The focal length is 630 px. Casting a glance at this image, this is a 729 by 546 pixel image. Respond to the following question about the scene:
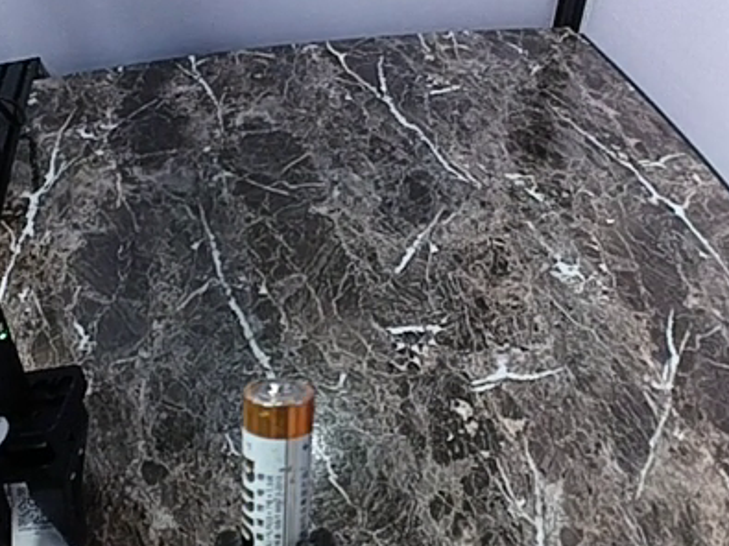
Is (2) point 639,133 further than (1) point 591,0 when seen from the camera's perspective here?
No

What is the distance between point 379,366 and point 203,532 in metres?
0.160

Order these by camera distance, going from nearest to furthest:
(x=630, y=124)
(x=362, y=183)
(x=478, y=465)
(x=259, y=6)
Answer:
1. (x=478, y=465)
2. (x=362, y=183)
3. (x=630, y=124)
4. (x=259, y=6)

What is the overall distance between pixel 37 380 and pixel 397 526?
219mm

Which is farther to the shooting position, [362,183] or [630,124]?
[630,124]

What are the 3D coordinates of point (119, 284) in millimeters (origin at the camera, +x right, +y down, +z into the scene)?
(-185, 10, 453)

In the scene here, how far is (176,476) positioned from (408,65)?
51.6cm

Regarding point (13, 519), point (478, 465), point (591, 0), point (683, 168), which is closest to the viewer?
point (13, 519)

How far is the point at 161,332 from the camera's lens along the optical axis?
0.429 m

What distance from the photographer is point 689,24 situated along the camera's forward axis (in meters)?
0.627

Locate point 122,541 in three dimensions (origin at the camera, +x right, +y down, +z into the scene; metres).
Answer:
(-0.136, 0.159, 0.327)

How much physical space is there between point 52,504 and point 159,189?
1.057 feet

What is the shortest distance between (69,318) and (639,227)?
0.486 metres

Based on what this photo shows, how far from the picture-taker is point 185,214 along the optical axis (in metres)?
0.507

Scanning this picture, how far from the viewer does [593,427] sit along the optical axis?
40.6cm

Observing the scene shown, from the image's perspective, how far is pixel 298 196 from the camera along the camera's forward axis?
53.2 cm

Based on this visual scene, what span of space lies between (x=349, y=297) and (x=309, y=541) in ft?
1.232

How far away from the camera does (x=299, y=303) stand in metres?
0.457

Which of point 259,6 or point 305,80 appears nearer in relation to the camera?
point 305,80

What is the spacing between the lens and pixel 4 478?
0.248m

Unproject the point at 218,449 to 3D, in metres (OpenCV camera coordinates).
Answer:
(-0.088, 0.110, 0.375)

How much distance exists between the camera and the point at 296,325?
44.4 cm

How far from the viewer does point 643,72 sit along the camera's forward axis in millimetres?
730
